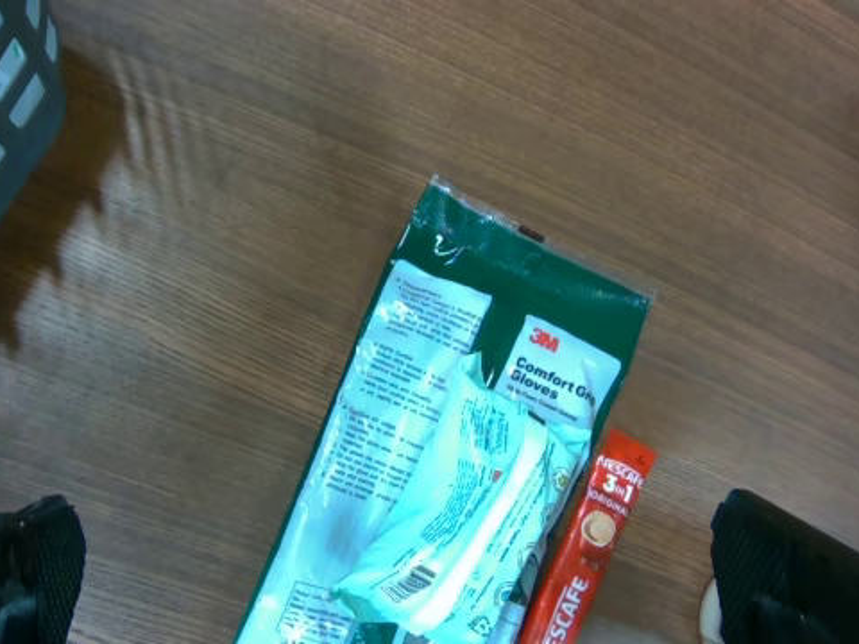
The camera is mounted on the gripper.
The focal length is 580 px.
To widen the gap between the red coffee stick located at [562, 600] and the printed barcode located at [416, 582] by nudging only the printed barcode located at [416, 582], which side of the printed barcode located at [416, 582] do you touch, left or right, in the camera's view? right
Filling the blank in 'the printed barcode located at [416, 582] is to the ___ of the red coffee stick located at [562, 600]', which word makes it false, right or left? right
